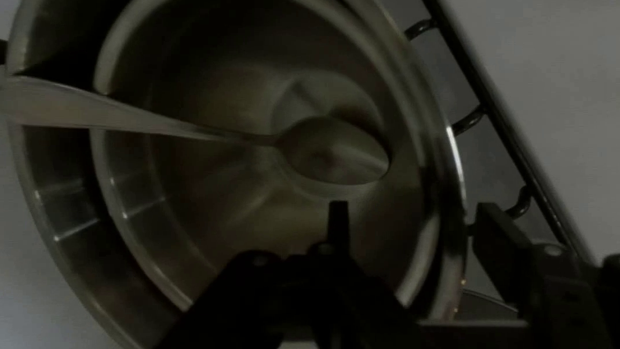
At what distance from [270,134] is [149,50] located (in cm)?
7.3

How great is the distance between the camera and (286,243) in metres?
0.26

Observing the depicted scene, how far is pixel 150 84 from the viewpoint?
0.700 ft

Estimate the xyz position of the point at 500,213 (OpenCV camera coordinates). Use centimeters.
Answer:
(6.8, 1.4, 14.8)

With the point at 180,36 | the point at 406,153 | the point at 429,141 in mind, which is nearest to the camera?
the point at 429,141

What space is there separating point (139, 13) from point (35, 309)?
26.4 cm

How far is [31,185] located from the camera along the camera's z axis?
0.734 feet

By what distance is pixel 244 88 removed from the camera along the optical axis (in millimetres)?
225

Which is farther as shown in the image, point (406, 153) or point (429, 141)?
point (406, 153)

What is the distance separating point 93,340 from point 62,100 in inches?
9.25

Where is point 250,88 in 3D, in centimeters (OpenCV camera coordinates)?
(-3.1, -4.5, 22.6)

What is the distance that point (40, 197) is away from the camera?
22.6 cm

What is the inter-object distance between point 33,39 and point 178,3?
0.221ft

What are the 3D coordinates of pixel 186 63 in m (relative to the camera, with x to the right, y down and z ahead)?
(-0.060, -0.054, 0.212)

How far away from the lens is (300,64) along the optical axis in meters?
0.21

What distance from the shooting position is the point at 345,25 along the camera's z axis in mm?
141

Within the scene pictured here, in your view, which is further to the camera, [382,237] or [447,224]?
[382,237]

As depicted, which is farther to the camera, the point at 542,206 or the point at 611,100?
the point at 542,206

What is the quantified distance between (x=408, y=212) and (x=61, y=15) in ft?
0.62

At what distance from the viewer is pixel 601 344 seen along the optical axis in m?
0.08

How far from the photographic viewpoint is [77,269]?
0.23 metres

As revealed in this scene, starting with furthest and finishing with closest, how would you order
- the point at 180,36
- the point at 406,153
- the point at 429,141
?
the point at 406,153
the point at 180,36
the point at 429,141

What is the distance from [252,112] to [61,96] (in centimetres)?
8.8
